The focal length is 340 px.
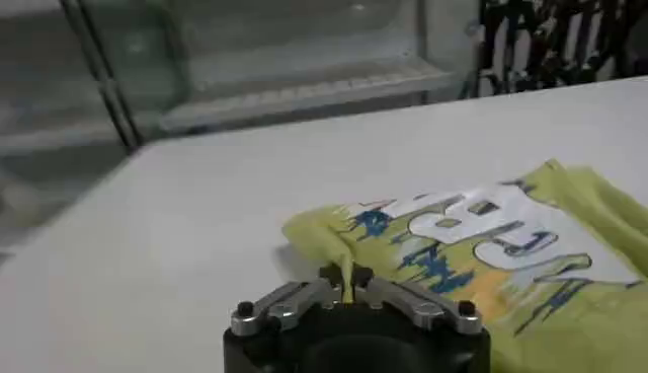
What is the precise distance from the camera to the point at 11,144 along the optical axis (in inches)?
39.49

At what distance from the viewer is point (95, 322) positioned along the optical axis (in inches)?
9.35

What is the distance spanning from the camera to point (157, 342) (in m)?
0.215

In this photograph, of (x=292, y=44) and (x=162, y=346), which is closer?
(x=162, y=346)

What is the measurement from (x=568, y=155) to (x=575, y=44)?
3.555 ft

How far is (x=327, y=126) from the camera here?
0.542 metres

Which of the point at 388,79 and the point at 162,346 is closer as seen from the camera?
the point at 162,346

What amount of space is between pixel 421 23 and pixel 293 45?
19.03 inches

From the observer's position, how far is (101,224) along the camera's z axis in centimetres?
36.4

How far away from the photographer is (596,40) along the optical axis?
1.222m

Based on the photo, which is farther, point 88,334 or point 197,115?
point 197,115

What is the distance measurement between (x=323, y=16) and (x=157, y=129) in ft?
2.337

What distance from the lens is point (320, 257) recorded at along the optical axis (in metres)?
0.233

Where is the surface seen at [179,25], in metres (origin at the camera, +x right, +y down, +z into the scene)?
(-0.533, -0.604, 1.218)

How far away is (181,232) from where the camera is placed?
0.327m

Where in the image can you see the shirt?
(346, 275)

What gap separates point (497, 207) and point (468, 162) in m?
0.101

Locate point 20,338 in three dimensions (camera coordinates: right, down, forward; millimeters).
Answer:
(-215, 104, 236)
